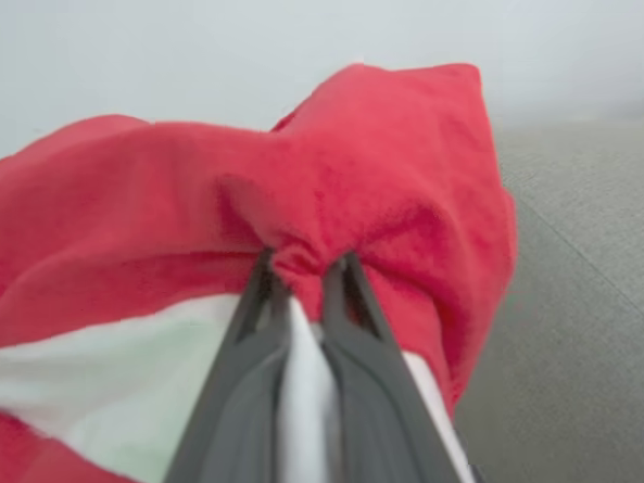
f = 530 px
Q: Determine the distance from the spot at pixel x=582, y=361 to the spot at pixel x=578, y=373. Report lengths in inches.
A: They're about 0.4 in apart.
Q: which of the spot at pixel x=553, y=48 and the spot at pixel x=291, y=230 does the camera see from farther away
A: The spot at pixel x=553, y=48 is more distant.
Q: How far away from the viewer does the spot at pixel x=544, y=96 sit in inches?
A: Estimated at 36.4 in.
